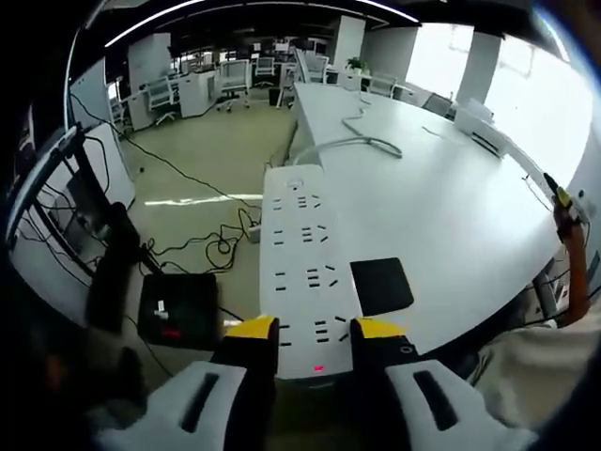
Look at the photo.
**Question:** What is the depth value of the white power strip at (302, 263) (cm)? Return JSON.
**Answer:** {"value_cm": 15.2}

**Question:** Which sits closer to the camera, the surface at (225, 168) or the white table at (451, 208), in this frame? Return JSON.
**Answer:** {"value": "white table at (451, 208)"}

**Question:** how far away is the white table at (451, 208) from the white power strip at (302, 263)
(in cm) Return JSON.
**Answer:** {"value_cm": 26.0}

